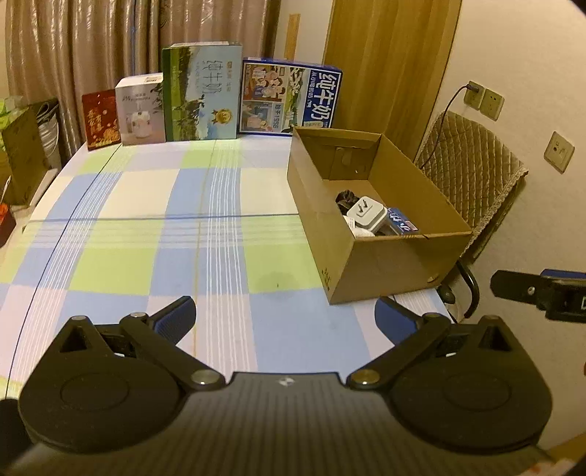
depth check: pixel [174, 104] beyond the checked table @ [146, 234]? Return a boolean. True
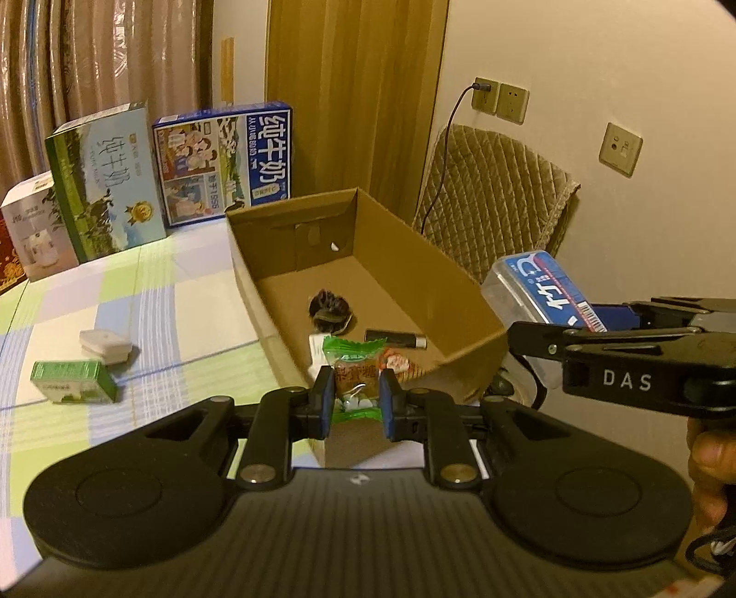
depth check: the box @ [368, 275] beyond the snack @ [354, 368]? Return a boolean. True
